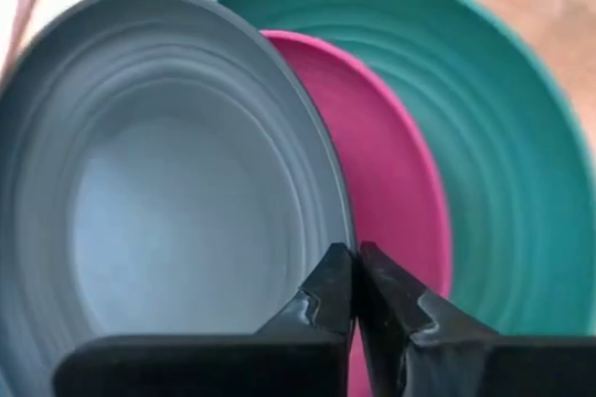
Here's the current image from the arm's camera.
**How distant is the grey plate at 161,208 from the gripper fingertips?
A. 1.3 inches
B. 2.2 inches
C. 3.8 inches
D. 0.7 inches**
C.

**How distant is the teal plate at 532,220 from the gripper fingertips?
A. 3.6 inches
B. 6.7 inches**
A.

